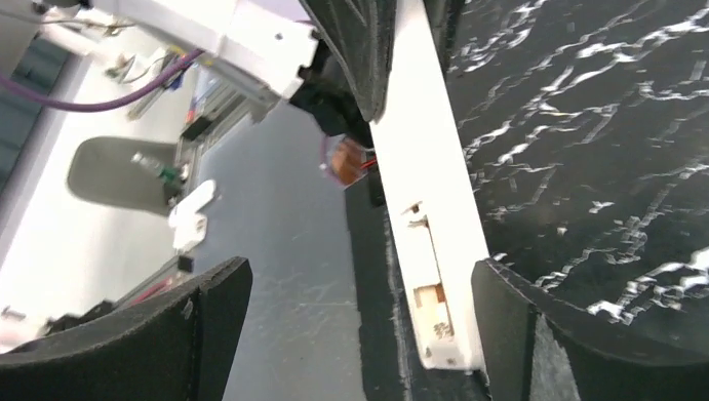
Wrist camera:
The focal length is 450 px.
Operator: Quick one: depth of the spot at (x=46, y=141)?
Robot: 2.400 metres
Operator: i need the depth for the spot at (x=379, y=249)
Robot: 0.492 metres
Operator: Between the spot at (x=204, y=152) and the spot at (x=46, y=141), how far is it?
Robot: 1.893 metres
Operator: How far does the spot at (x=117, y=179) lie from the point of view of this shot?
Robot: 1.930 metres
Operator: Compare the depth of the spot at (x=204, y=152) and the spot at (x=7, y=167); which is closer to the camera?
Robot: the spot at (x=204, y=152)
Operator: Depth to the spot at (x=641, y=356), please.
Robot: 0.060 metres
